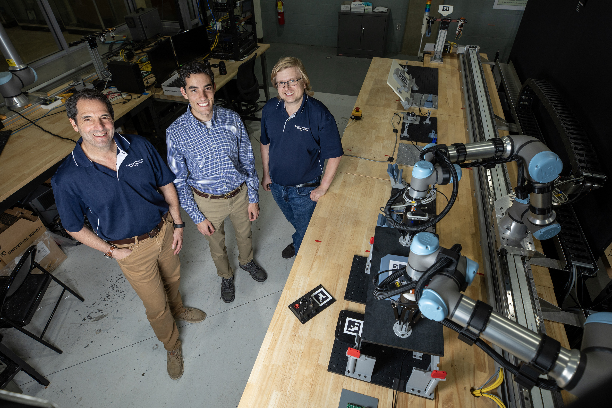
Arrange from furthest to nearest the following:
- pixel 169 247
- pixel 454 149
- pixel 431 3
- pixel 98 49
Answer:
pixel 431 3, pixel 98 49, pixel 169 247, pixel 454 149

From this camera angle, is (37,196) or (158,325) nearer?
(158,325)

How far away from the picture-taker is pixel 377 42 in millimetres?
6234

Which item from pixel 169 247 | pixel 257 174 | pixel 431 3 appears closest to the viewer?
pixel 169 247

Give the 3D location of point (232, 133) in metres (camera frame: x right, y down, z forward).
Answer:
(-0.44, -0.42, 1.89)

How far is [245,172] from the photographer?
2082mm

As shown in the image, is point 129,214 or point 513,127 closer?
point 129,214

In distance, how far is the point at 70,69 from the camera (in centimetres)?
383

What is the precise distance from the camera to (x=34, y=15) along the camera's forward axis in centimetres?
627

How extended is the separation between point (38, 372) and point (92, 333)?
13.5 inches

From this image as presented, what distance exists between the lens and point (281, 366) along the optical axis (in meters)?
1.33

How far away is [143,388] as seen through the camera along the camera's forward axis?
200 cm

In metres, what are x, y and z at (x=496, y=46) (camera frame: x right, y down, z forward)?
(3.58, -2.95, 5.95)

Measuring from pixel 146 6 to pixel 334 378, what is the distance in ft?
21.4

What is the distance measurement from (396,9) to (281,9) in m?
2.34

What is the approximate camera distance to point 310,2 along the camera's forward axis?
257 inches

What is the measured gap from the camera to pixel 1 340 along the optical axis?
223 cm

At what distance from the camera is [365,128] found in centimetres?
275

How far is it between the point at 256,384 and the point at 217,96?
3.91 metres

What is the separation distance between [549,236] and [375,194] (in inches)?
41.0

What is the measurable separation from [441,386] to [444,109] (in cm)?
251

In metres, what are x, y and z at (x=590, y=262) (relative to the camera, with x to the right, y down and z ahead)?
(1.49, 0.30, 1.66)

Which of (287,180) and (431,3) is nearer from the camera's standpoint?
(287,180)
